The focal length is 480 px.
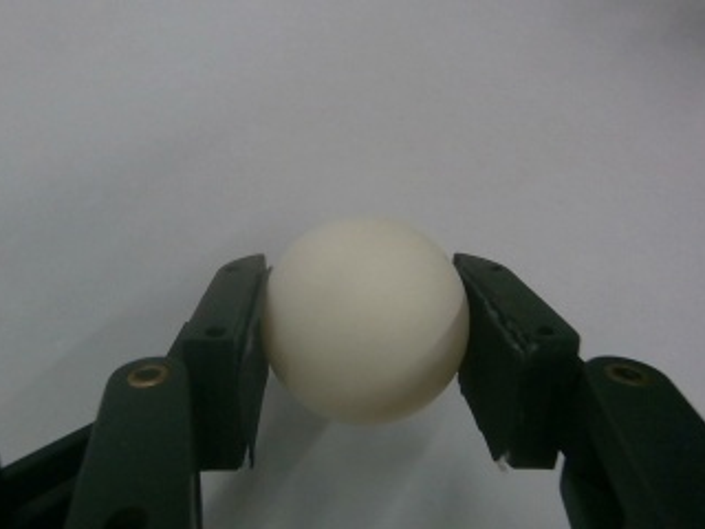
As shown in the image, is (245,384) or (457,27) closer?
(245,384)

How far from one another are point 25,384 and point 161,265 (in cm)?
4.5

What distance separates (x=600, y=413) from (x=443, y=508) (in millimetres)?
71

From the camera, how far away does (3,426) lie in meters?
0.10

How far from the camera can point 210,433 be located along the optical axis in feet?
0.23

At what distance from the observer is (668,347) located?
0.543ft

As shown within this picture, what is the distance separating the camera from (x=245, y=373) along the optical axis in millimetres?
74

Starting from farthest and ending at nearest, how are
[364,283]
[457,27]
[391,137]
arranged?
[457,27] > [391,137] > [364,283]

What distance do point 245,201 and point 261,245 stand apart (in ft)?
0.06

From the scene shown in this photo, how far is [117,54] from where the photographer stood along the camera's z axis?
6.74 inches

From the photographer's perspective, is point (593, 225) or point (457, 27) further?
point (457, 27)

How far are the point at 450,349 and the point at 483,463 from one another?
0.209ft

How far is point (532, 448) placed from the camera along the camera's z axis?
0.250 ft

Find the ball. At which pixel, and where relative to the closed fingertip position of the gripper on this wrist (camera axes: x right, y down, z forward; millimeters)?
(366,320), offset (2, 0, -47)

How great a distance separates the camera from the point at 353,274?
0.223 ft

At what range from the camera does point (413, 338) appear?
72mm

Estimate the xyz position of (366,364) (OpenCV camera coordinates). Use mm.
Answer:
(2, 14, 69)

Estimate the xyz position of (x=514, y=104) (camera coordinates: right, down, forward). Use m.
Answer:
(0.070, -0.069, 0.214)
